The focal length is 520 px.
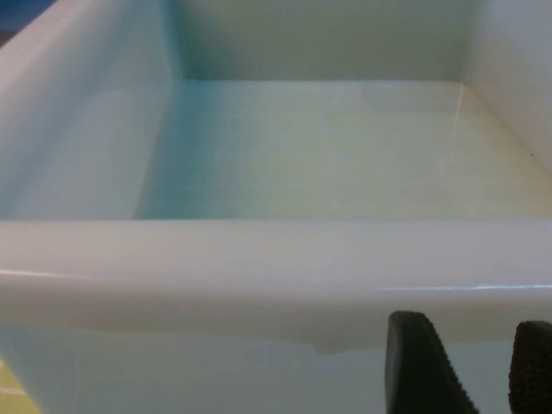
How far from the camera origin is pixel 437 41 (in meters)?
0.539

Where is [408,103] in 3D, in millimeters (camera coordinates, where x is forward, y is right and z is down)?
(539, 137, -107)

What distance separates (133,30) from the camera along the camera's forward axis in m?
0.420

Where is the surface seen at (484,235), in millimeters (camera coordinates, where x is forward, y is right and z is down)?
(136, 55, 7)

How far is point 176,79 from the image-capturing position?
21.73 inches

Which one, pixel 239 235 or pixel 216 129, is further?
pixel 216 129

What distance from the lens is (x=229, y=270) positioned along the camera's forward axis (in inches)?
4.98

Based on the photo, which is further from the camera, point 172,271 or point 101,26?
point 101,26

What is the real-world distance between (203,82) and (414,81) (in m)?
0.231

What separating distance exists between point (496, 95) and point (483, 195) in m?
0.144

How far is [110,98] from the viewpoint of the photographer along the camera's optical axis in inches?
13.85

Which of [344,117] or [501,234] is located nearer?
[501,234]

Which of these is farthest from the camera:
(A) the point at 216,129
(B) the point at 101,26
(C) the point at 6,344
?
(A) the point at 216,129

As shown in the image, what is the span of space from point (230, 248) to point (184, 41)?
1.496ft

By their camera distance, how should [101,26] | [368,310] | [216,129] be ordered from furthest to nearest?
[216,129], [101,26], [368,310]

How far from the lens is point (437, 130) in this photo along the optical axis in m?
0.491

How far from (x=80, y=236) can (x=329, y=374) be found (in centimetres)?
9.0

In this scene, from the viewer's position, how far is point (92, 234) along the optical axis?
136 mm

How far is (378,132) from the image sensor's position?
0.487 metres

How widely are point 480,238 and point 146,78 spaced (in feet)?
1.217

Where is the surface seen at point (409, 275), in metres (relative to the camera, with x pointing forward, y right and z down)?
(0.125, 0.032, 0.017)

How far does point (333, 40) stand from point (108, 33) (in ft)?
0.835

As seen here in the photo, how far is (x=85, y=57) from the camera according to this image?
1.041 feet
